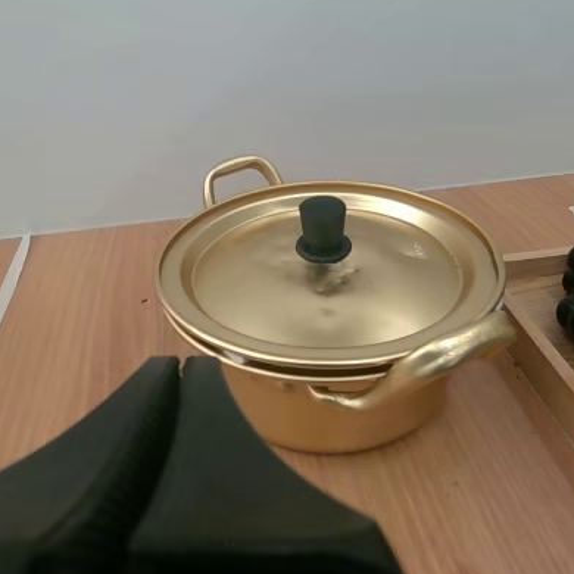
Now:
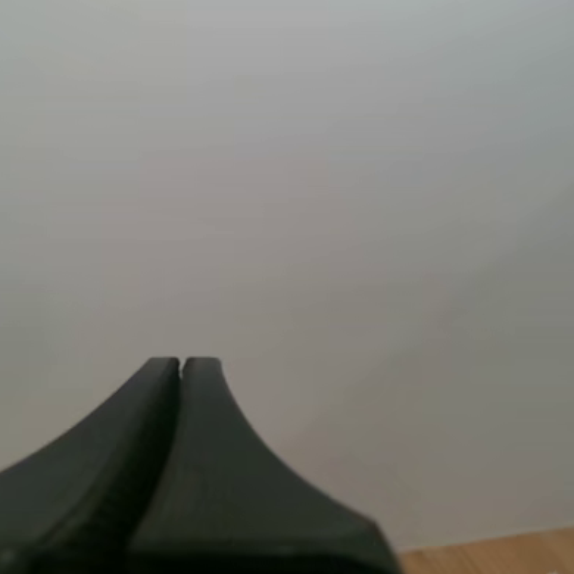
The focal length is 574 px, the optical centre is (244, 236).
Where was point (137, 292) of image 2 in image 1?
out of view
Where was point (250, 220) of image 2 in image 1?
out of view
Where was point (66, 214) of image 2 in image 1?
out of view
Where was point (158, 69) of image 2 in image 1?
out of view
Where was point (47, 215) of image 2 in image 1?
out of view
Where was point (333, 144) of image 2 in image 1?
out of view
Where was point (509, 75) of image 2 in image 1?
out of view
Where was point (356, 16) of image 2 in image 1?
out of view
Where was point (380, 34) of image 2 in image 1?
out of view
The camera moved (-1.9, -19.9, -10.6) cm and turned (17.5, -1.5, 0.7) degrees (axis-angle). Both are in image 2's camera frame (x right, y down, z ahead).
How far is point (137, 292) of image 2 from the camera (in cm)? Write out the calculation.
Same point in image 1: out of view, so can't triangulate
Depth by eye ~ 50.3 cm
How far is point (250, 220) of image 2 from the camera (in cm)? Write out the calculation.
Same point in image 1: out of view, so can't triangulate
Depth by eye ~ 49.4 cm
